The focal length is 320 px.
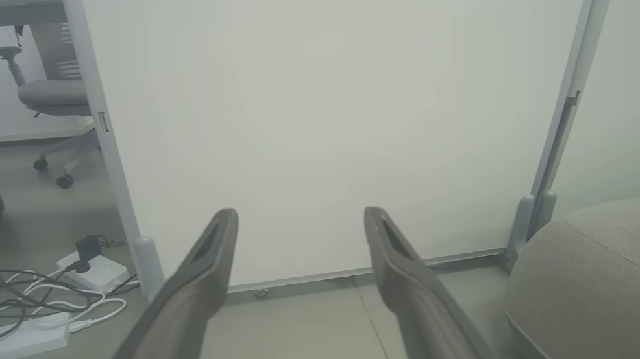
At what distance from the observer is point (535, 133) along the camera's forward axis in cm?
78.3

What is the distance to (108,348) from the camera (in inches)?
26.36

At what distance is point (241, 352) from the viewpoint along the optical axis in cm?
67.3

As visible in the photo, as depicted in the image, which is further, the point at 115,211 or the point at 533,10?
the point at 115,211

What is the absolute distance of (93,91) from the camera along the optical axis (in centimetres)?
52.7

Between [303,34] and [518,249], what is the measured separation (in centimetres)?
81.9

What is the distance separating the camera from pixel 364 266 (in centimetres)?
82.0

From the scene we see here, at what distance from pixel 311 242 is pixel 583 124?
2.441 feet

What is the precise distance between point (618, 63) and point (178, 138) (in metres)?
1.009

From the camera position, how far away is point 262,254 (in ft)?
2.413

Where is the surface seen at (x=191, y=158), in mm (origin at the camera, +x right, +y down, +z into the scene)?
(-249, -41, 610)

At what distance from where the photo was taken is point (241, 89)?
584mm

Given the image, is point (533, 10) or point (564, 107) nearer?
point (533, 10)

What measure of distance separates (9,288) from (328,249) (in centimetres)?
87.6

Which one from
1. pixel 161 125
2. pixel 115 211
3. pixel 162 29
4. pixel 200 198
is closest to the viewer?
pixel 162 29

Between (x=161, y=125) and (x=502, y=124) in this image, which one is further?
(x=502, y=124)

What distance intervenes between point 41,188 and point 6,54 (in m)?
0.743

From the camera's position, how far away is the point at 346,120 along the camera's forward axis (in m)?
0.656

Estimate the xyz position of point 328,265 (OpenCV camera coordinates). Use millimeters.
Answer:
(21, 217, 793)

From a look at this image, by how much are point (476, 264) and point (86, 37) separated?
42.77 inches

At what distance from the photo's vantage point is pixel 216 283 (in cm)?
8.2

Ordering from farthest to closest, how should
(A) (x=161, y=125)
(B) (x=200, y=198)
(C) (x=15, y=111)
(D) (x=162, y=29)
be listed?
(C) (x=15, y=111)
(B) (x=200, y=198)
(A) (x=161, y=125)
(D) (x=162, y=29)

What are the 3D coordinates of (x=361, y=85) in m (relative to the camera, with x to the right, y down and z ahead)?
(0.081, -0.184, 0.635)
